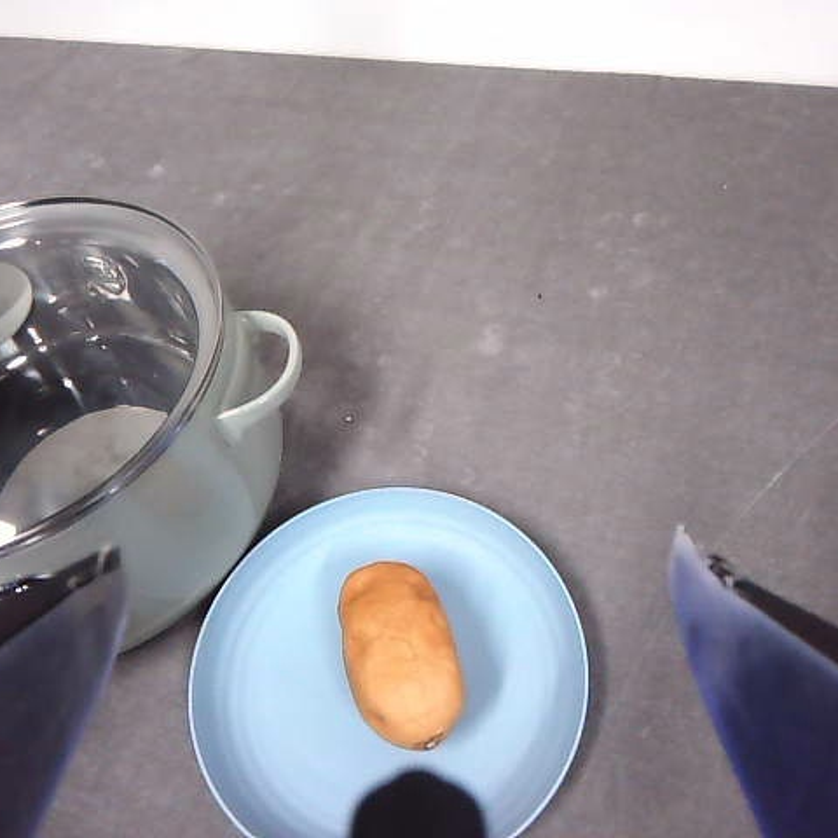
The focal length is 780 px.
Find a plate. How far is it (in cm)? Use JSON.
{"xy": [292, 758], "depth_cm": 39.7}
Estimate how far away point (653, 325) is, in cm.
54.1
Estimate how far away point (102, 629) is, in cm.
11.7
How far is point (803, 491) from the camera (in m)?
0.455
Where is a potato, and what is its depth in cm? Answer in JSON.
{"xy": [400, 650], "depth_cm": 36.9}
